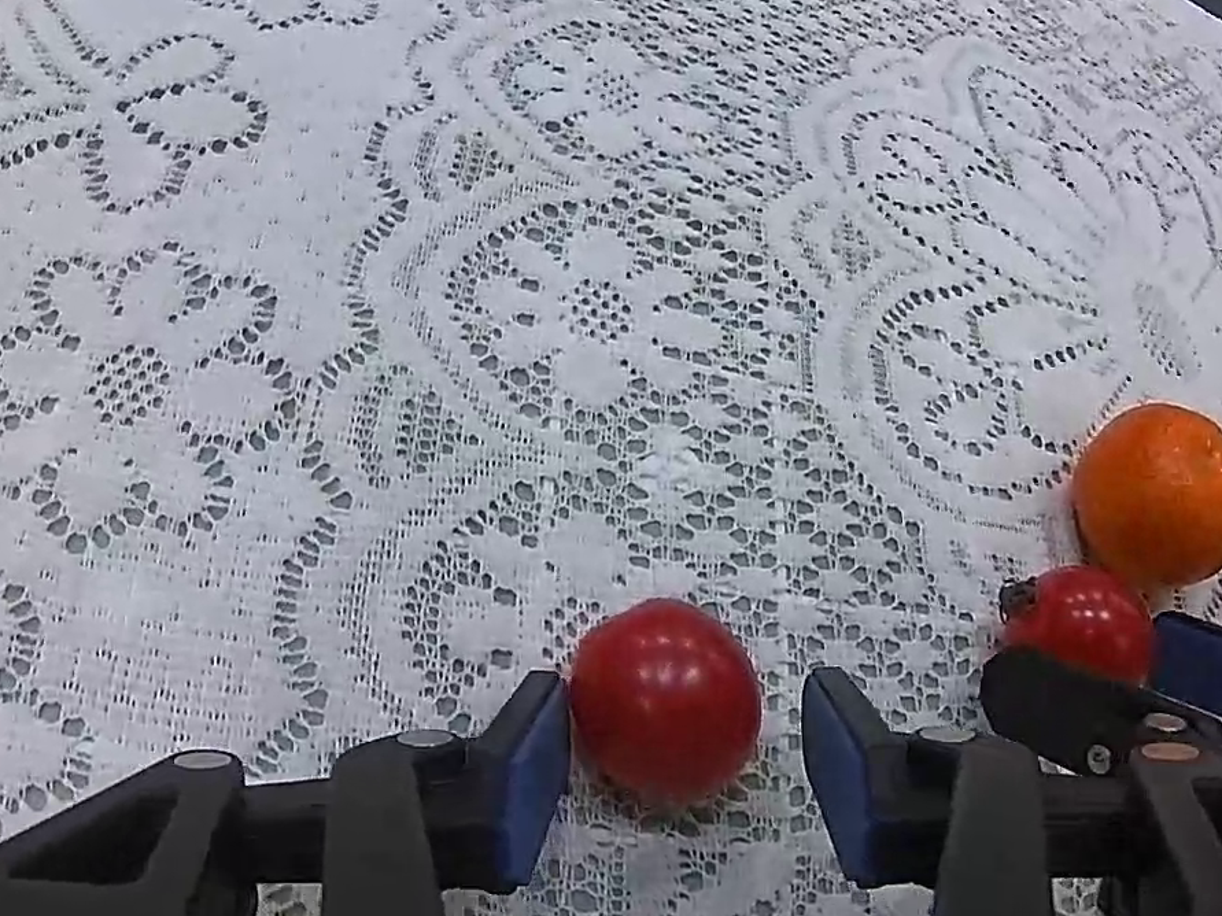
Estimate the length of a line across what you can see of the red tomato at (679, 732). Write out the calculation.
True span ≈ 3.2 cm
Endpoints: (609, 618), (718, 795)
Span in pixels = sqrt((718 - 609)^2 + (795 - 618)^2) = 208 px
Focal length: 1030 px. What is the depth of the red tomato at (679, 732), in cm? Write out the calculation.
Depth = focal length * true span / span in pixels = 1030 * 3.2 / 208 = 15.8 cm
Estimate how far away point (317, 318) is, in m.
0.192
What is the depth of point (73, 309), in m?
0.173
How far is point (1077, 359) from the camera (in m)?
0.269
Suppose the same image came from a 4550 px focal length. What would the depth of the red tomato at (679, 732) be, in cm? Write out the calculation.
Depth = focal length * true span / span in pixels = 4550 * 3.2 / 208 = 70.0 cm
